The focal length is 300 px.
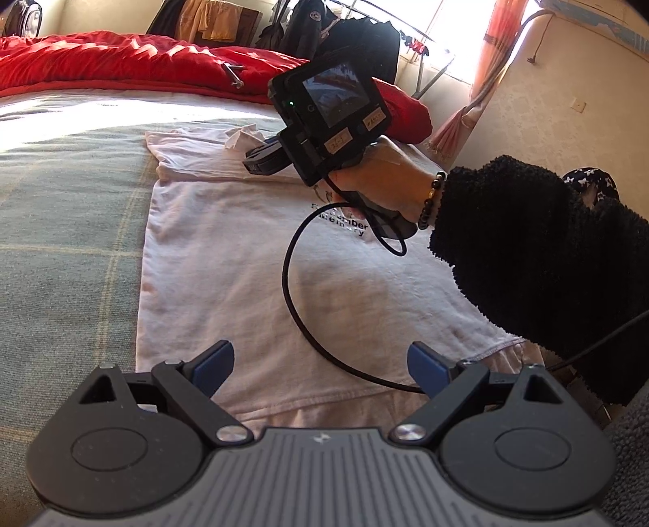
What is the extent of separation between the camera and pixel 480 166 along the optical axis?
1758 millimetres

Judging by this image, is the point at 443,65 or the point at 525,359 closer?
the point at 525,359

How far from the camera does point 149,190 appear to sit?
0.27m

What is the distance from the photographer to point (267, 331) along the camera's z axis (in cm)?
19.8

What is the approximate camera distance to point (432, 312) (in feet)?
0.94

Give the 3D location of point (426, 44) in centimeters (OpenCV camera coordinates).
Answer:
(97.1, -209.5, 204.0)

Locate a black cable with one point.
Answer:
(286, 283)

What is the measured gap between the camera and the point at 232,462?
0.05 m

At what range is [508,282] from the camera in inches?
8.01

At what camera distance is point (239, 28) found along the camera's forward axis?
130.6 centimetres

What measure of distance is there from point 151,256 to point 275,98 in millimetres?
150

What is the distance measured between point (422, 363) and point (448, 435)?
0.07 meters

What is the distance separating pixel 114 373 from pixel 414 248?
1.171 feet

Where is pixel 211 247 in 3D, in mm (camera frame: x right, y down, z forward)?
(-90, -22, 240)

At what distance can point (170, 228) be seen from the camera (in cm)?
23.6

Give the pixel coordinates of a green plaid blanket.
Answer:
[61,202]

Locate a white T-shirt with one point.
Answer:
[227, 264]

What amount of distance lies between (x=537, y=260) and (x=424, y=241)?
224 mm

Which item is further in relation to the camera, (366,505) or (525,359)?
(525,359)
